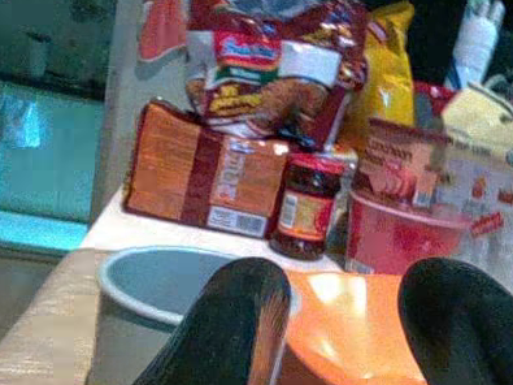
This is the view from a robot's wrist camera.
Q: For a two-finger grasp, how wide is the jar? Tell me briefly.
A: 0.052 m wide.
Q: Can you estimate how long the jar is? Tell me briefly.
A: Roughly 0.107 m.
